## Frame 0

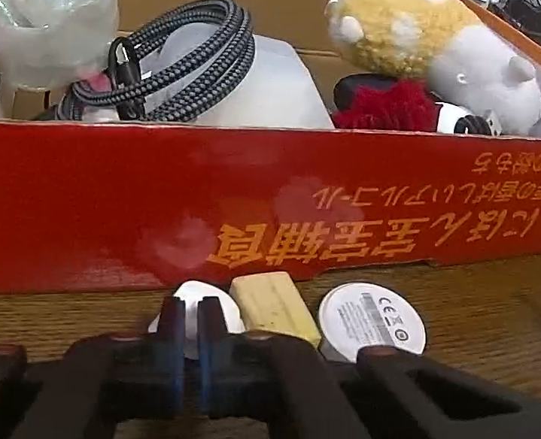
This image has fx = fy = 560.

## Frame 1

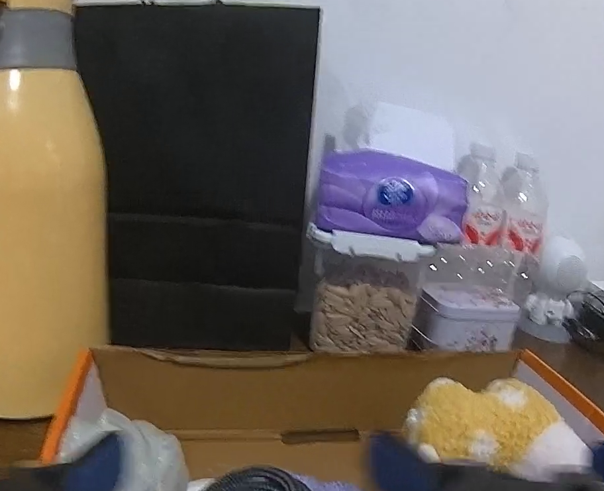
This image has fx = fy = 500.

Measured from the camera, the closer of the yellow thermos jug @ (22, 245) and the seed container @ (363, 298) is the yellow thermos jug.
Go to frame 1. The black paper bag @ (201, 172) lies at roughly 0.433 m from the camera.
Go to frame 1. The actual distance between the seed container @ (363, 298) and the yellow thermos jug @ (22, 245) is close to 0.299 m.
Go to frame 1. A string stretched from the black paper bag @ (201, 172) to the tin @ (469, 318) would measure 0.298 m.
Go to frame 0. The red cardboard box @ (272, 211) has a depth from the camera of 0.181 m.
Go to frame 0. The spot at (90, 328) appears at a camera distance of 0.175 m.
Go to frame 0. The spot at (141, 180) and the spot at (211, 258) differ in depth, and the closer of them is the spot at (141, 180).
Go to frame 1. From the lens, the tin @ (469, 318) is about 0.483 m away.
